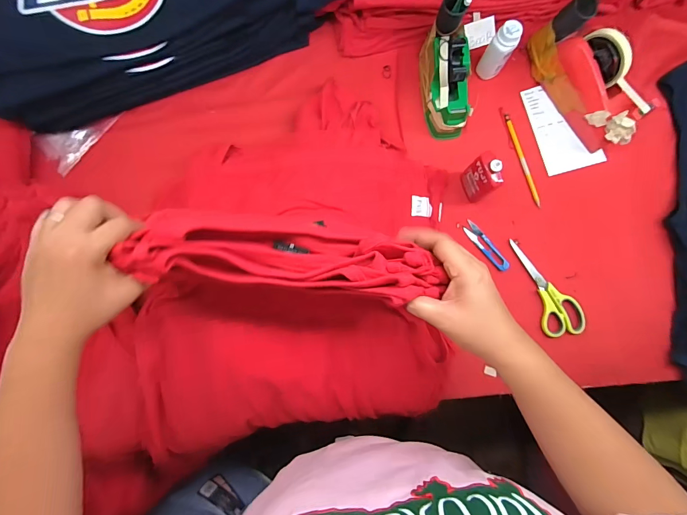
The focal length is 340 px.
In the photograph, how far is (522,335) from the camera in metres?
0.339

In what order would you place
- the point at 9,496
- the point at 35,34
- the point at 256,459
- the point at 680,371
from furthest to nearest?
the point at 256,459, the point at 680,371, the point at 35,34, the point at 9,496

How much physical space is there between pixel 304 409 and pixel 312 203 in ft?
1.040

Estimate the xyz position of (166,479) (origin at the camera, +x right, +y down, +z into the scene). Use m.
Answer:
(-0.371, 0.465, 0.721)

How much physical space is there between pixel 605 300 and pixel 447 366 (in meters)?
0.319

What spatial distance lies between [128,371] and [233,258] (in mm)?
297

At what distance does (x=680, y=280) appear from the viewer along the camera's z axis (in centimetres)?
58.5

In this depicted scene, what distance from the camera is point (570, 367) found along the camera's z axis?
1.882ft

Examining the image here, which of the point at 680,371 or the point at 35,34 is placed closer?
the point at 35,34

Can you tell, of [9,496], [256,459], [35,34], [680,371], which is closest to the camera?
[9,496]

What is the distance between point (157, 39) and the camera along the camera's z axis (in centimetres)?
56.5

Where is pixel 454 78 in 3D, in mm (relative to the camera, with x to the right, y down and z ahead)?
(179, -289, 554)

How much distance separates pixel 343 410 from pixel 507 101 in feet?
1.990

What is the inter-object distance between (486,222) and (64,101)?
73.8 cm

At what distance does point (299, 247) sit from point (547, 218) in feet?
1.556

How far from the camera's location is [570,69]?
0.576 meters

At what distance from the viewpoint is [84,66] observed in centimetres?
54.7

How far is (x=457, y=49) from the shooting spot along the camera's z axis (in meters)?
0.557

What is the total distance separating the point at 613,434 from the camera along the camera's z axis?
326 millimetres

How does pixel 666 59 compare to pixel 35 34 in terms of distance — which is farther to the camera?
pixel 666 59

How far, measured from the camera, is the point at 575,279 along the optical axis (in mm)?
609

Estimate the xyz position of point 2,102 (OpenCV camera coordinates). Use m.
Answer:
(-0.518, -0.234, 0.521)
